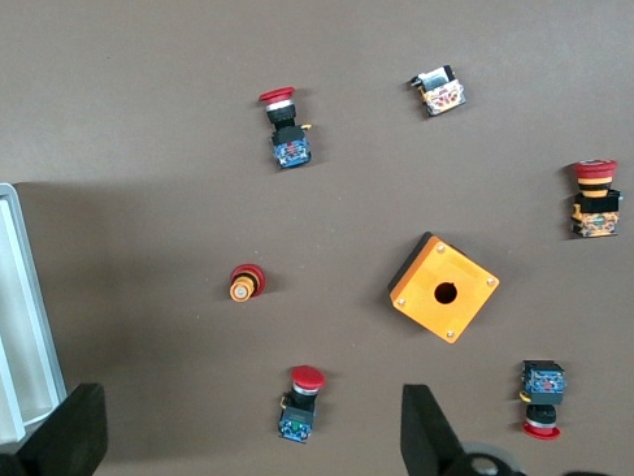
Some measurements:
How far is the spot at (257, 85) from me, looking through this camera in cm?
52.1 cm
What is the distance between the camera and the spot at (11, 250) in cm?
53.5 cm
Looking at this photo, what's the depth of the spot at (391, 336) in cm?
56.5 cm
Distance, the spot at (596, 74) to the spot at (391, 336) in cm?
34.0 cm
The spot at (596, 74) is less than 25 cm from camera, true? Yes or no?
no
